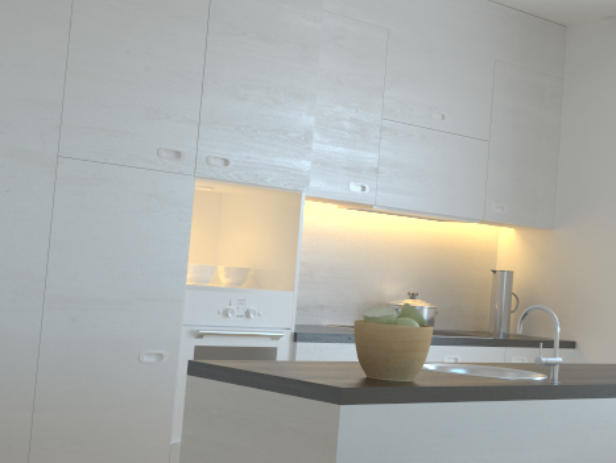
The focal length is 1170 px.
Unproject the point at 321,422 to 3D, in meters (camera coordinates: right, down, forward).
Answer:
(0.03, 0.44, 2.72)

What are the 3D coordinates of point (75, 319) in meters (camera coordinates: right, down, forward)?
(-0.84, 0.32, 4.27)

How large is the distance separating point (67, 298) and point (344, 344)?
140cm

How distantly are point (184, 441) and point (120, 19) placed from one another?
187 cm

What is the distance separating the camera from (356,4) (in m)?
5.43

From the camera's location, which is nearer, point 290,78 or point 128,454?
point 128,454

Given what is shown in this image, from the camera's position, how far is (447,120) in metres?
5.86

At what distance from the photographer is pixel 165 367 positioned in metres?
4.54

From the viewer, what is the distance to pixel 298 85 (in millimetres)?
4941

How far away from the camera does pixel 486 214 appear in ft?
19.9

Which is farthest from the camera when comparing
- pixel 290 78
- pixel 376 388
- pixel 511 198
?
pixel 511 198

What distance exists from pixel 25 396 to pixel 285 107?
1.60 metres

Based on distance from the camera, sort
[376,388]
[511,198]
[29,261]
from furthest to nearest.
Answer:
[511,198] > [29,261] > [376,388]

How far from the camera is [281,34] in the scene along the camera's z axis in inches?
192

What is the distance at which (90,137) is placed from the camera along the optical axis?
169 inches

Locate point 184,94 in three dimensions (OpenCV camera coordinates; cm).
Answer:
(-48, -54, 456)

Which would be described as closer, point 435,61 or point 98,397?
point 98,397

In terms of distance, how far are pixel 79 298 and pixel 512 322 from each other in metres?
3.09

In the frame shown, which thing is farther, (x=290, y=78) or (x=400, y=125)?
(x=400, y=125)

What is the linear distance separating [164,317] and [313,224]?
145 centimetres

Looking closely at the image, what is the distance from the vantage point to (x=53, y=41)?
13.7 ft

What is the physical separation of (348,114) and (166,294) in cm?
139

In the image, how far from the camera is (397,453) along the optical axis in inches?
111
